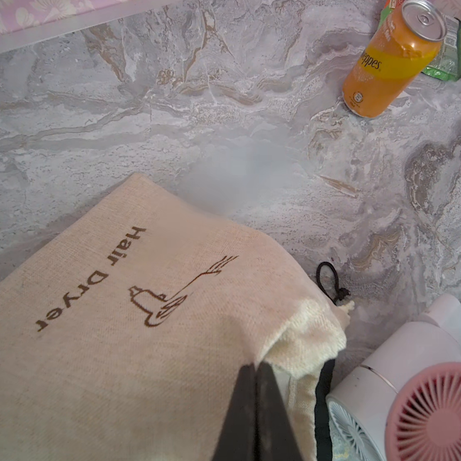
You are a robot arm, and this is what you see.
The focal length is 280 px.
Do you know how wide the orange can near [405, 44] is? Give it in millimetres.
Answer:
around 62 millimetres
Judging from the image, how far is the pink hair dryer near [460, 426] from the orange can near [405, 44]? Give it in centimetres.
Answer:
around 30.3 centimetres
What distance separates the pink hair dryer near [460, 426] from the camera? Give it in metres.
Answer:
around 0.124 metres
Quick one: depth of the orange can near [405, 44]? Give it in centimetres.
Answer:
around 28.2 centimetres
